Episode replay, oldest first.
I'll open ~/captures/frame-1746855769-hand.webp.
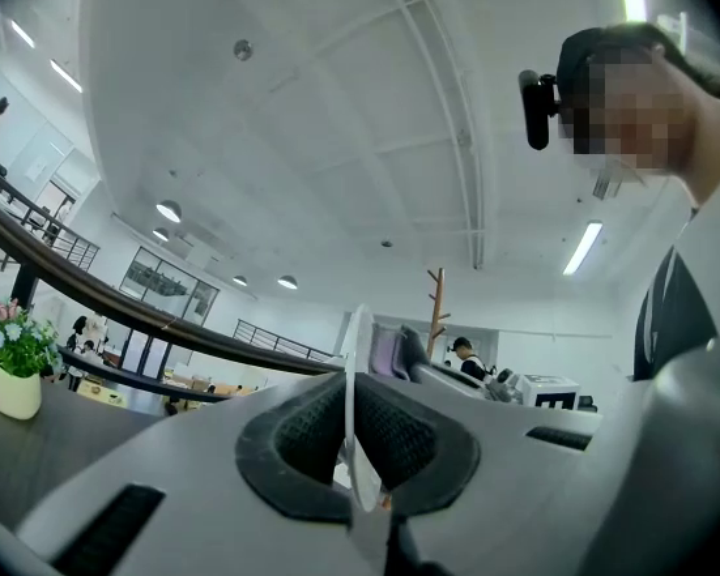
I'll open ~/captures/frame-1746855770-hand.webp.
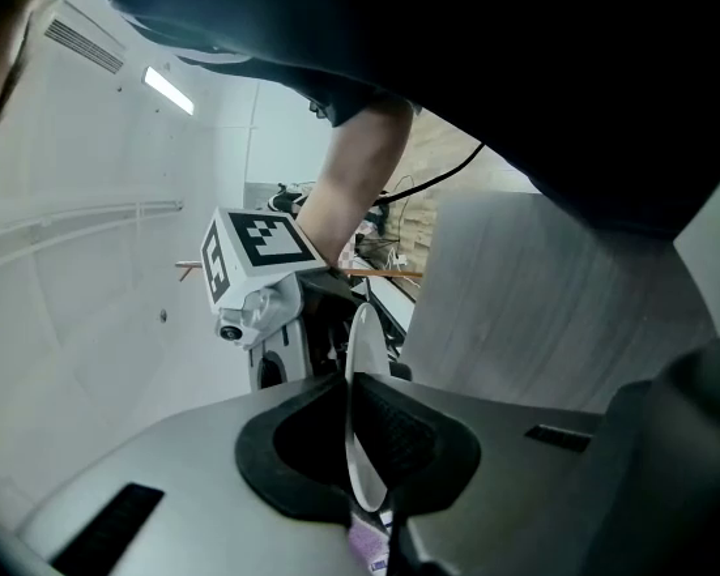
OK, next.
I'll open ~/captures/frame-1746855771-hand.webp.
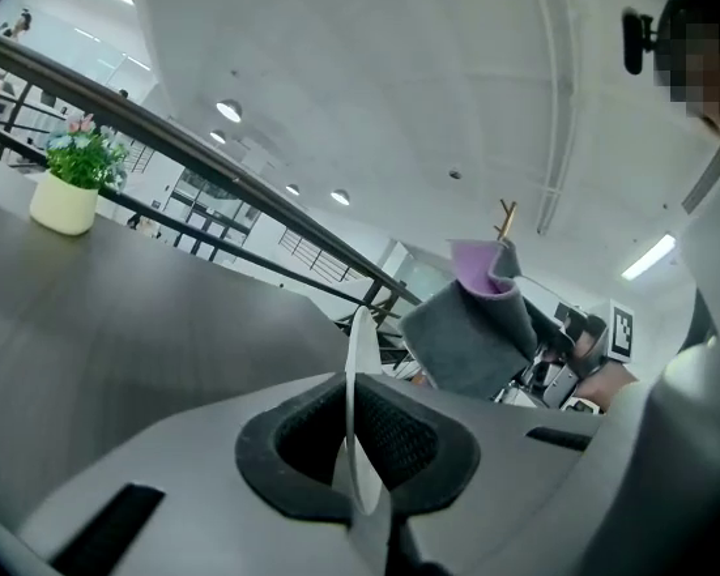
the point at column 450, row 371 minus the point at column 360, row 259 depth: -0.81 m
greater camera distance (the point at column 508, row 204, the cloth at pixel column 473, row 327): the point at column 508, row 204
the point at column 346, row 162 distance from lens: 4.92 m
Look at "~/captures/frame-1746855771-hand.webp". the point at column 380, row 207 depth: 5.19 m
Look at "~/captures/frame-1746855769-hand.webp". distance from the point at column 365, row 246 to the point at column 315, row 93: 3.29 m
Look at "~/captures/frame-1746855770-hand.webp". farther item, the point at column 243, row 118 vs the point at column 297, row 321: the point at column 243, row 118
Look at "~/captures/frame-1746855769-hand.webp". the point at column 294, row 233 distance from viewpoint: 4.83 m
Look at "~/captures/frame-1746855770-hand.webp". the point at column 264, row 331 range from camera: 0.13 m
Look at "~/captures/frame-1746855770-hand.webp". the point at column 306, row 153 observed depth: 3.21 m
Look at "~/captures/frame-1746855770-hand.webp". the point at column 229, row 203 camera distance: 3.08 m
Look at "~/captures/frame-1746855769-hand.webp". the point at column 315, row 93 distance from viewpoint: 1.75 m
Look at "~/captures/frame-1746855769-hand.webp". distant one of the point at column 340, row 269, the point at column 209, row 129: the point at column 340, row 269
